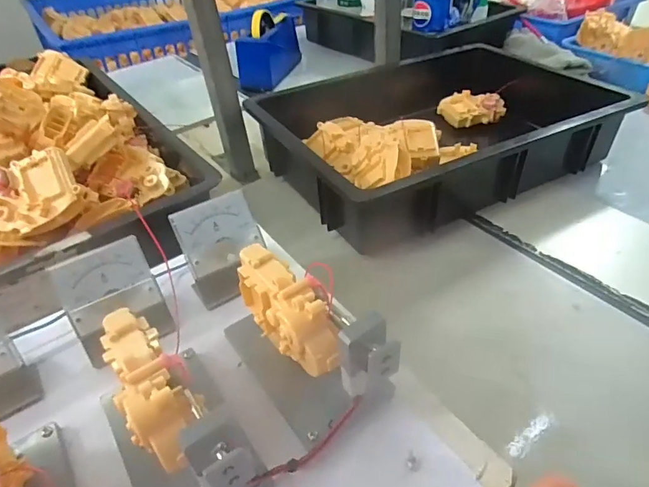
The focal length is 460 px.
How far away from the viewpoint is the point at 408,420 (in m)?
0.297

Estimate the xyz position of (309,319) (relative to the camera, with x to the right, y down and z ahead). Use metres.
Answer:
(-0.009, 0.045, 0.272)

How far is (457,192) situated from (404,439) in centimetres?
35.9

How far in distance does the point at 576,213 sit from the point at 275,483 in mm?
507

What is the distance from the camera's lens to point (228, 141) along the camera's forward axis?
65.0cm

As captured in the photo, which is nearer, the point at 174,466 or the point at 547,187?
the point at 174,466

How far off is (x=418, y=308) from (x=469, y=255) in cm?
8.4

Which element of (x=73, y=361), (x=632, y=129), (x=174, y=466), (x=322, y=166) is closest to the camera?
(x=174, y=466)

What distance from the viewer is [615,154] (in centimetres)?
66.7

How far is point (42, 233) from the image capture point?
45.2 cm

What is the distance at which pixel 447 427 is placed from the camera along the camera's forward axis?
293mm

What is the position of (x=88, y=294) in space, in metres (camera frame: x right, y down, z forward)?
(-0.173, 0.038, 0.337)

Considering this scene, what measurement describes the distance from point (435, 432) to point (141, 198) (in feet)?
1.246

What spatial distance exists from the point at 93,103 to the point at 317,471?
21.46 inches

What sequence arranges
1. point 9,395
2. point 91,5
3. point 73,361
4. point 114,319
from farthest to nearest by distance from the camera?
1. point 91,5
2. point 73,361
3. point 9,395
4. point 114,319

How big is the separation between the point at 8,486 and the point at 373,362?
213 millimetres

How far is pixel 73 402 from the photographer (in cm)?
33.0

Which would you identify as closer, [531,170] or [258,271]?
[258,271]

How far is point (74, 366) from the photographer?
0.356 m

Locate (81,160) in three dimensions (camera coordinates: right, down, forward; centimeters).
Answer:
(-24.7, -8.5, 46.8)

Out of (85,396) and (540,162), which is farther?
(540,162)

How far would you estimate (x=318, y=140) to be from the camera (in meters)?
0.585

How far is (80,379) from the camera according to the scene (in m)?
0.346
